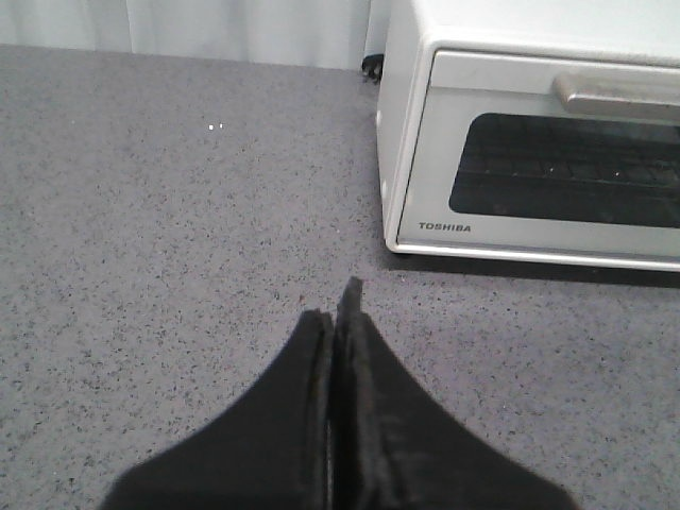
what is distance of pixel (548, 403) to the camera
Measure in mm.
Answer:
356mm.
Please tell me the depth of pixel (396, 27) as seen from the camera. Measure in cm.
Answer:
43.6cm.
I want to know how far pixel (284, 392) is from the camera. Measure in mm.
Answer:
82mm.
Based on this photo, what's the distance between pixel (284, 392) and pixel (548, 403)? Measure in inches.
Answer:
12.8in.
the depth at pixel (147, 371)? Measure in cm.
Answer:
35.5cm.
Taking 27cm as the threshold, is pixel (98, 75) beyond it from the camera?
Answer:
Yes.
